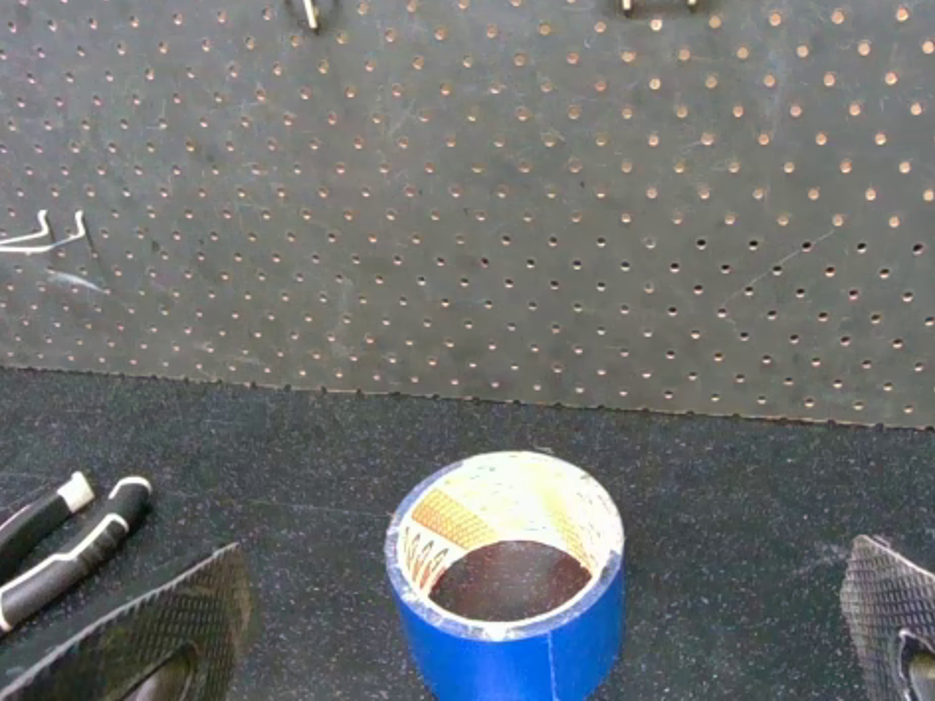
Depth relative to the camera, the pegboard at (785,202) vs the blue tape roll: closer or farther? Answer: farther
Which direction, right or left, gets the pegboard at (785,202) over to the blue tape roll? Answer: left
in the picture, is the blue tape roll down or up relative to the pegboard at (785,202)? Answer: down
